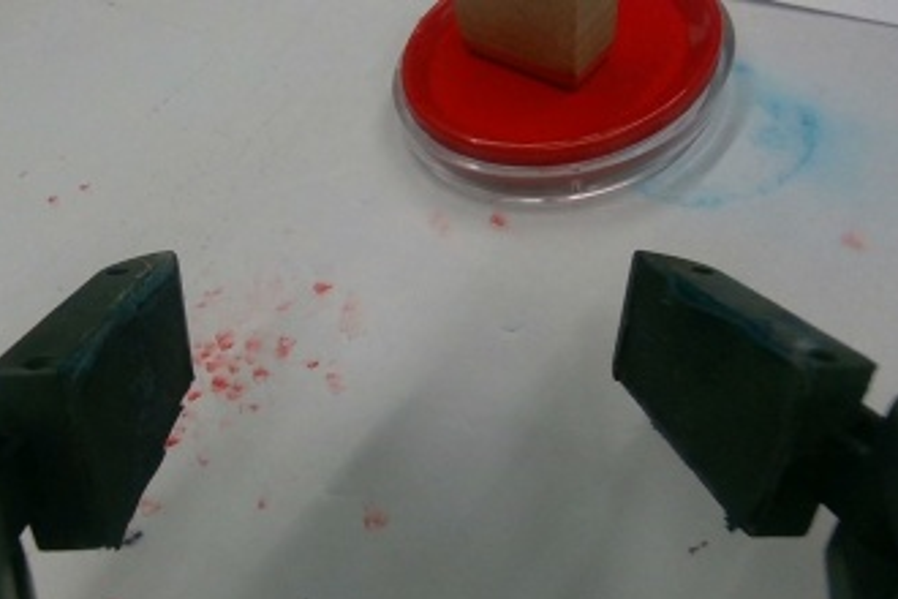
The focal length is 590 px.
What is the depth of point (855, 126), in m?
0.13
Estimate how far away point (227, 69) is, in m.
0.20
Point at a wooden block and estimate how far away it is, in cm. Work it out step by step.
Position in the image: (548, 36)
Edge pixels: (469, 43), (608, 43)
Size in pixels = 608 - 469 = 139 px
Physical size ≈ 3.3 cm
Distance = focal length · physical size / size in pixels = 590 · 3.3 / 139 = 14.0 cm
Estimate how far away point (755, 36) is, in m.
0.15
